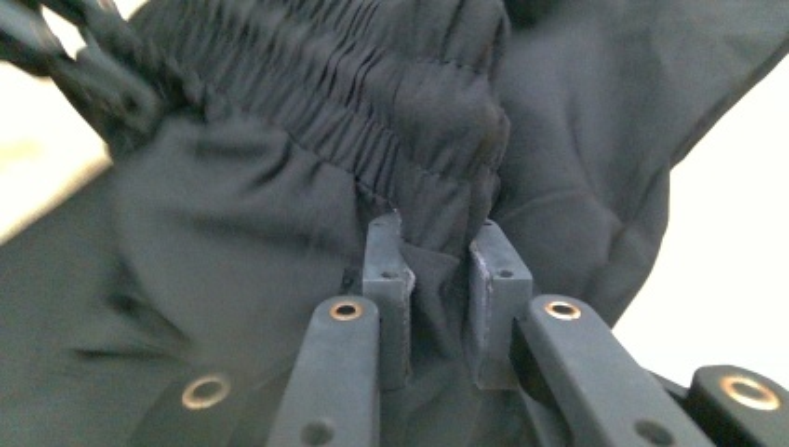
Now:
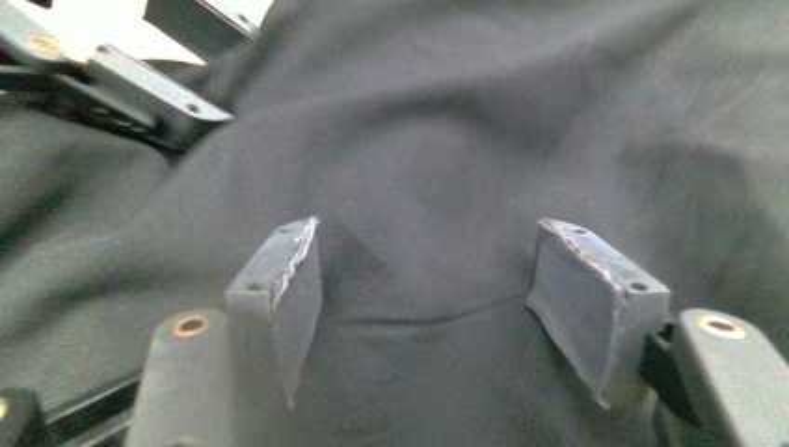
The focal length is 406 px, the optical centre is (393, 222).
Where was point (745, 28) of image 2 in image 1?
out of view
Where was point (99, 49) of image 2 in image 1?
moved
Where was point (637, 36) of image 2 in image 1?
out of view
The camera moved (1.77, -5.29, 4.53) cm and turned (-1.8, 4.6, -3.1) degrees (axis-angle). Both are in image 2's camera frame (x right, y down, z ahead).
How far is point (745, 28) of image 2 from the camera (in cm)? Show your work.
In image 1: out of view, so can't triangulate
Depth by eye: about 16.7 cm
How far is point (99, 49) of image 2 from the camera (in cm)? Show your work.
In image 1: it moved, so can't triangulate
Depth by eye: about 11.3 cm
